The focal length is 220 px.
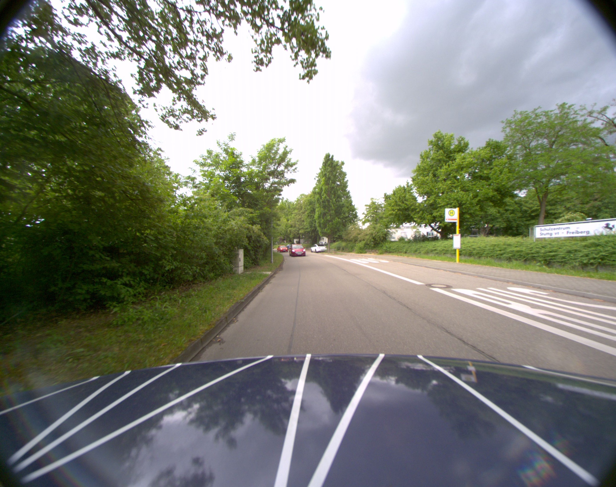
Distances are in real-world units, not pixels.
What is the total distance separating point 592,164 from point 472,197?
8.97 m

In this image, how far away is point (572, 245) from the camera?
890 cm

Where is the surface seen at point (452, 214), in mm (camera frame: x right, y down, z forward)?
(8788, -1902, 13272)

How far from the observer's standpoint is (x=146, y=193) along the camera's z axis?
4.00 metres

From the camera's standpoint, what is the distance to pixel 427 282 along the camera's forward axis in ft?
28.7

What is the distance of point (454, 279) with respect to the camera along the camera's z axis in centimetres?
925

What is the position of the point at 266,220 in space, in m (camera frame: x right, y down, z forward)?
(-2.69, -1.56, 13.54)

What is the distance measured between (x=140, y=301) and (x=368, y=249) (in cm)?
2406

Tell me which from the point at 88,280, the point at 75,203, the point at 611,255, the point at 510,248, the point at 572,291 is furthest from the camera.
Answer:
the point at 510,248

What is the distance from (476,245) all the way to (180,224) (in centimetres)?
1625

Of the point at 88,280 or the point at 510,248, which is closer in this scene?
the point at 88,280

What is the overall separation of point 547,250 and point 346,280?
9071 millimetres

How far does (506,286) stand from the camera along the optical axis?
7.49 metres

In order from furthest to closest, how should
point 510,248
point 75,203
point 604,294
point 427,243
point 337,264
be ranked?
point 427,243 > point 337,264 > point 510,248 > point 604,294 > point 75,203

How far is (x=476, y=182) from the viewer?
19983 millimetres

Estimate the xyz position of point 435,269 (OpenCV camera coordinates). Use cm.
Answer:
(710, 129, 1212)

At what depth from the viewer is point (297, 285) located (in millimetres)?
8829

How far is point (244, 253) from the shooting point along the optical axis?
40.1ft

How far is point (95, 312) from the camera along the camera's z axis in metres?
4.36

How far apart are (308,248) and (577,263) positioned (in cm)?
4589

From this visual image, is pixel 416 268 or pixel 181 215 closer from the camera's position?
pixel 181 215

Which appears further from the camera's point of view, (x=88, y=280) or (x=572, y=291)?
(x=572, y=291)

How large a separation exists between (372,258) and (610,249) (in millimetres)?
14108
